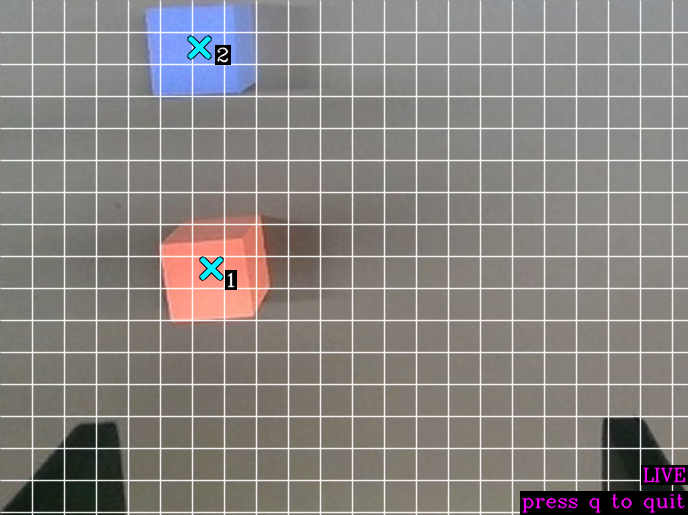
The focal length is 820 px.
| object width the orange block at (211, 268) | 0.078 m |
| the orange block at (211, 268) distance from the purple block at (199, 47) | 0.161 m |
